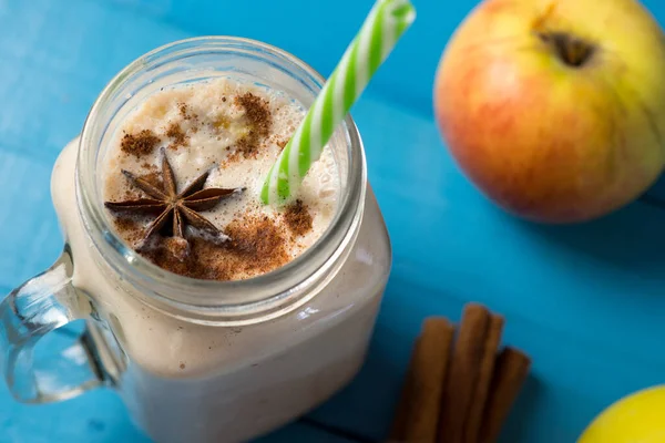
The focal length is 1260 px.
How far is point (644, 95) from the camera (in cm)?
36.3
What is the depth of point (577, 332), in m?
0.396
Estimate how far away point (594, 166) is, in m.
0.364
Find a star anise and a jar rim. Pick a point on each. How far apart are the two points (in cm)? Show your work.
Star anise: pixel (174, 206), depth ~ 30.4 cm
Jar rim: pixel (215, 288), depth ~ 27.7 cm
Gap across the image ~ 2.2 cm
Depth gap = 30.4 - 27.7 = 2.7 cm
Total distance = sqrt(gap across the image**2 + depth gap**2) = sqrt(2.2**2 + 2.7**2) = 3.5 cm
